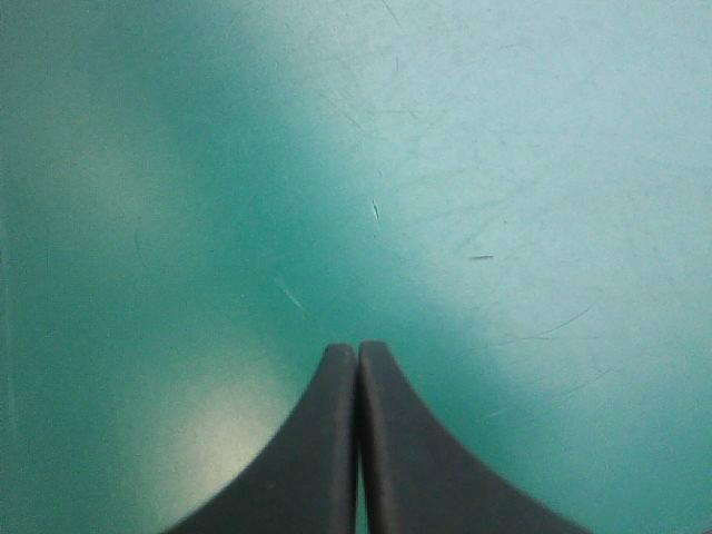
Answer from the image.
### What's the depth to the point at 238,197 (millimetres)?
257 mm.

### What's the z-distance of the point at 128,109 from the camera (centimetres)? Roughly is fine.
28 cm.

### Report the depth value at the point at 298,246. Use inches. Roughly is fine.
10 in.

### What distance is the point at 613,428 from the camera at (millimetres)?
213 mm.

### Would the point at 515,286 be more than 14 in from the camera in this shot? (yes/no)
No.

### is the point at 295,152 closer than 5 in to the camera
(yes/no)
No.

